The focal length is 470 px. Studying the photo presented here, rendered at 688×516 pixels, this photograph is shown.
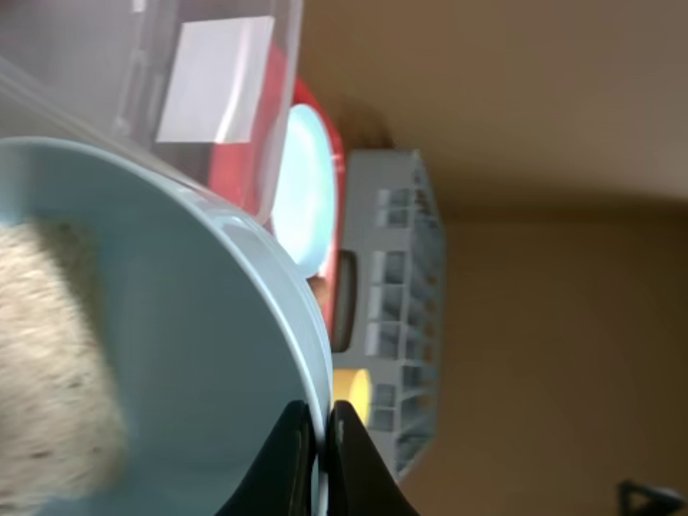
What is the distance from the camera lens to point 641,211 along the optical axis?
1.04 m

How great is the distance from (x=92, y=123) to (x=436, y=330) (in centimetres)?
94.8

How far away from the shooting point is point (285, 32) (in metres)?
0.26

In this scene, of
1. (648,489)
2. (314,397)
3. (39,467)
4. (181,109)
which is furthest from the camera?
(648,489)

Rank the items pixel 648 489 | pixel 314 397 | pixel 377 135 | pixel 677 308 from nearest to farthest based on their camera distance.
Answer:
pixel 314 397 → pixel 648 489 → pixel 377 135 → pixel 677 308

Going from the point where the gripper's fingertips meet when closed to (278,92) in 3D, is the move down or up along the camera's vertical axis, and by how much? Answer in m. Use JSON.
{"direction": "up", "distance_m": 0.125}

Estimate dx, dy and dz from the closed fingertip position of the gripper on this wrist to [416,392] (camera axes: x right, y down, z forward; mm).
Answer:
(142, 222, 797)

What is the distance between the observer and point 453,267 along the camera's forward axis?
122.2cm

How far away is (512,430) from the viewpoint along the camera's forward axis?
109.7 cm

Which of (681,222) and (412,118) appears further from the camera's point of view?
(681,222)

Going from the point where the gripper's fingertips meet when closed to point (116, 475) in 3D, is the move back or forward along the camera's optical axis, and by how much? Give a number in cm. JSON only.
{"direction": "forward", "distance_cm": 3.6}

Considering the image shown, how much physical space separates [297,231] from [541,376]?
837mm

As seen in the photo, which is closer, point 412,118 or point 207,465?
point 207,465

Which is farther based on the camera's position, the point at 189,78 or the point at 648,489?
the point at 648,489

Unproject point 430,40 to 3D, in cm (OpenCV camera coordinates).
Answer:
(10.0, -25.1, 54.2)

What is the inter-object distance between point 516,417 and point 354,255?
682 millimetres

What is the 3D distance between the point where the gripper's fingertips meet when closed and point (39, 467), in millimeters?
81

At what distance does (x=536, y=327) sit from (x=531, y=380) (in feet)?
0.41

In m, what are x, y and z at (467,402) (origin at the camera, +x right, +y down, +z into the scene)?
(0.299, 0.350, 1.138)

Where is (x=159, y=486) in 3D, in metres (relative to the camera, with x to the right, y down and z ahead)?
(-0.054, 0.067, 0.133)

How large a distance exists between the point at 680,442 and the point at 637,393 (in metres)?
0.12

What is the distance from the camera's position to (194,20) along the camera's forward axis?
281 millimetres

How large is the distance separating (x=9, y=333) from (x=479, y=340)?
3.751 ft

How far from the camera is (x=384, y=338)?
0.65m

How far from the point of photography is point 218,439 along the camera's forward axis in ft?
0.44

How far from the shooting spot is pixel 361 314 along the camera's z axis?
662mm

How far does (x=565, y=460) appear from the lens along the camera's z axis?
105.4cm
